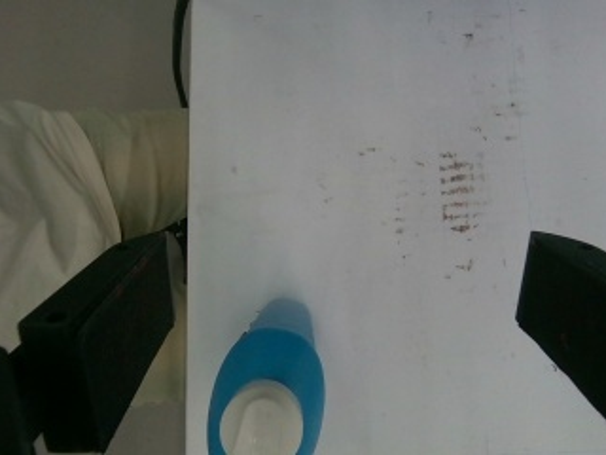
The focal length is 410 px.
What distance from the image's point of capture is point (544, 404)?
1.159 ft

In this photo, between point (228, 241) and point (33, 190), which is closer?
point (228, 241)

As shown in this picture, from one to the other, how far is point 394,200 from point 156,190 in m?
0.311

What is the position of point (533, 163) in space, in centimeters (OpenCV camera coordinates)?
(21.2, -5.9, 37.7)

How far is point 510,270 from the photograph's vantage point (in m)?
0.366

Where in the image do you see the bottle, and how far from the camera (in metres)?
(271, 385), 0.166 metres

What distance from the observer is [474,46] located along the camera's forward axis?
1.279ft

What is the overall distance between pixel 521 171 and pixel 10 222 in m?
0.476

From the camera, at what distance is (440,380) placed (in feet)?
1.169

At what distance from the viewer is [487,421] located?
35.2 cm

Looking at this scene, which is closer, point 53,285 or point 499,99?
point 499,99

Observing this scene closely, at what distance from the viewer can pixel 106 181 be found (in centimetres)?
50.0

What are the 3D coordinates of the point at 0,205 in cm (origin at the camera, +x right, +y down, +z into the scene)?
(-27.7, -2.0, 37.7)

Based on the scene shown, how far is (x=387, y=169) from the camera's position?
377 mm

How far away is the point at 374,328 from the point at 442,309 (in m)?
0.063

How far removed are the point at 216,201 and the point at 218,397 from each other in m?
0.220

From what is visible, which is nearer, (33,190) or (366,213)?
(366,213)

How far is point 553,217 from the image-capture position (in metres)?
0.371
